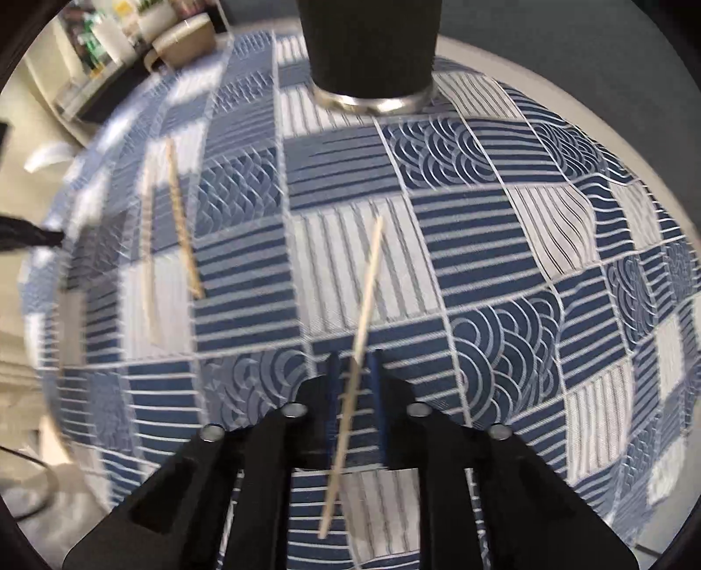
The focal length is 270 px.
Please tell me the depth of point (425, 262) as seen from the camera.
Close to 14.5 cm.
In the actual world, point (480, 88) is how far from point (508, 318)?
The distance is about 22.3 cm.
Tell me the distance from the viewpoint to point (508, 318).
Approximately 13.4 cm.
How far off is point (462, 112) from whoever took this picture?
It's 17.5 cm away.
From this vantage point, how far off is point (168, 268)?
That's 15.8 cm.
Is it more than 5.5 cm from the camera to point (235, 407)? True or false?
True
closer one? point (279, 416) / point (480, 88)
Going with point (279, 416).
